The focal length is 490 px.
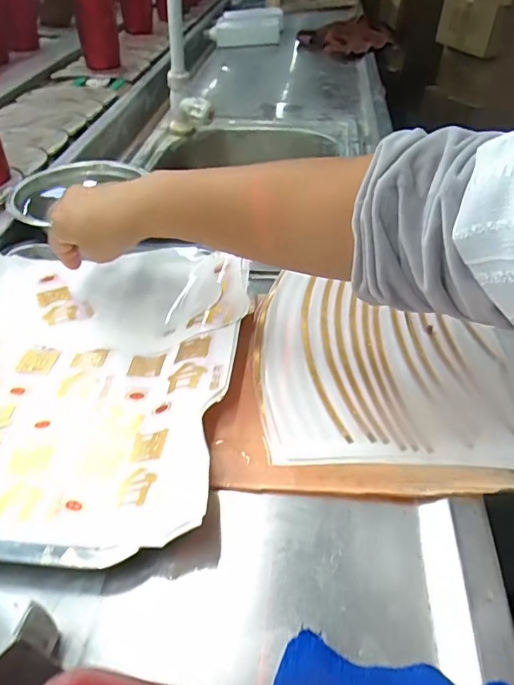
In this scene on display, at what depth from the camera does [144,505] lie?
1.031ft

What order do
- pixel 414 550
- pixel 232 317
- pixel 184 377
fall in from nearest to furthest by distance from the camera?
1. pixel 414 550
2. pixel 184 377
3. pixel 232 317

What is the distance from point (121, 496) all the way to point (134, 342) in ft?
0.526

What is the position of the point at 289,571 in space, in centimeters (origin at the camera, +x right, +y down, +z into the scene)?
(2.0, 14.1, 30.2)

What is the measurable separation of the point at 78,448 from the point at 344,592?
20.9 centimetres

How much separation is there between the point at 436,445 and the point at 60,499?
0.869ft

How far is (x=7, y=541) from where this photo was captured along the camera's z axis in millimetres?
305

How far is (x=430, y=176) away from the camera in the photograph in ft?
0.911

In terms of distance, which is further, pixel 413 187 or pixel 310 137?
pixel 310 137

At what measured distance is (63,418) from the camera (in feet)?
1.264

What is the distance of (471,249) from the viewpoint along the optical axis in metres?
0.244

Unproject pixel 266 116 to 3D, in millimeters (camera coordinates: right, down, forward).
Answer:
(19, -436, 933)

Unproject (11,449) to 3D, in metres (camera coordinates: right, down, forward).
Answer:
(-0.183, 0.080, 0.368)

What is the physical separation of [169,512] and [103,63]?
1.165 meters

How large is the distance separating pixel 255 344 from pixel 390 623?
24.0cm

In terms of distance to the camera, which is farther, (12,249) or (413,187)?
(12,249)

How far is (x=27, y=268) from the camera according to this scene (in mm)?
538

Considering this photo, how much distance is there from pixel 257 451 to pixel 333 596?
0.109 metres

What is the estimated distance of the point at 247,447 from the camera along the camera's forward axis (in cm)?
36.6

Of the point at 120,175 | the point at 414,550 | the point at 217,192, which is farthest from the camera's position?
the point at 120,175

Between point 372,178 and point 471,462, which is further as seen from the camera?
point 471,462

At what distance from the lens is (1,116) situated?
86.0 centimetres

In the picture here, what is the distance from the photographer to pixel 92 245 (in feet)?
1.355
